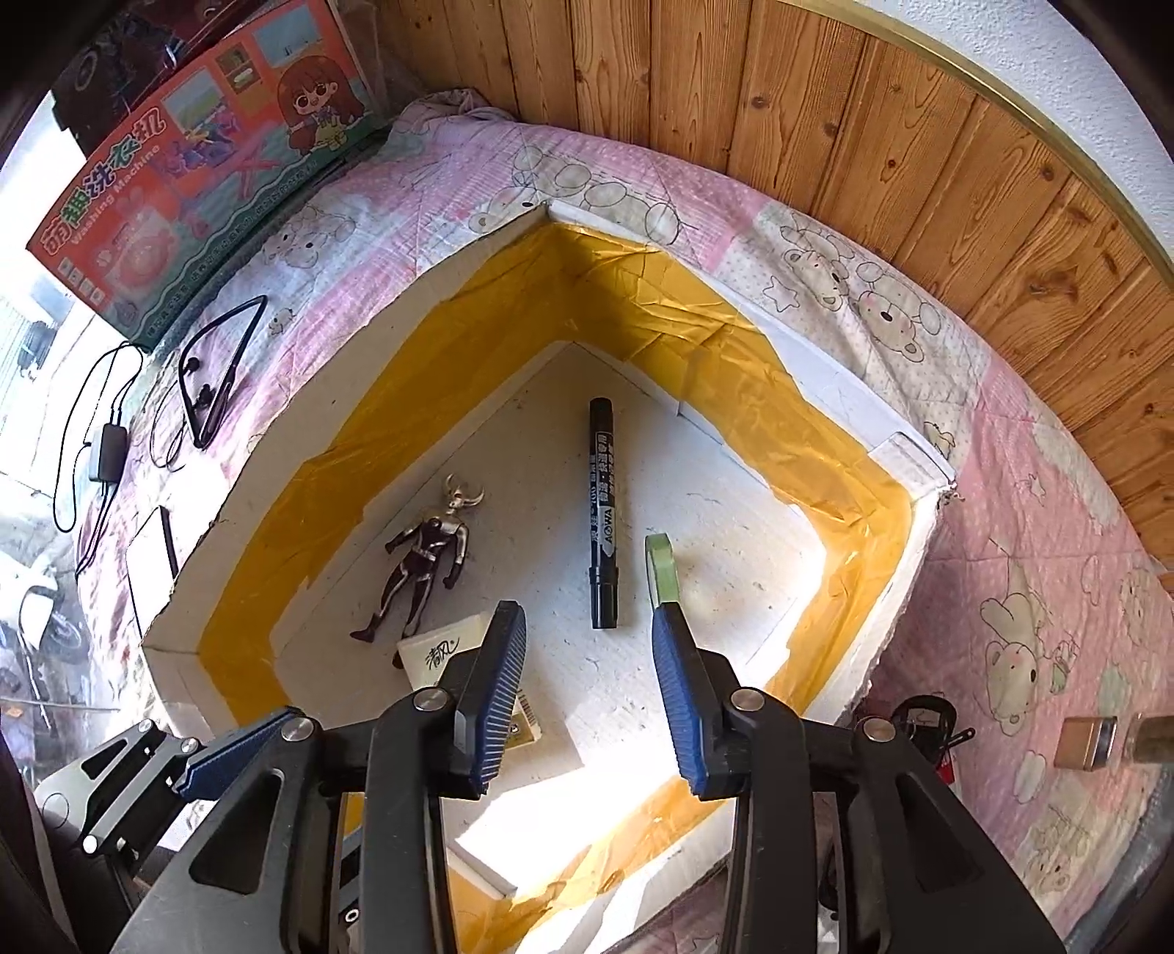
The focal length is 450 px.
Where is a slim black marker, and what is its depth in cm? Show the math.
Location: (602, 514)
Endpoints: (603, 397), (603, 630)
Span in the image = 630 - 397 = 233 px
Actual span: about 13.4 cm
Depth = focal length * actual span / span in the image = 450 * 13.4 / 233 = 25.9 cm
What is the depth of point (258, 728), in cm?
10.5
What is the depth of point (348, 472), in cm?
21.0
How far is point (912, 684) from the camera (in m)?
0.212
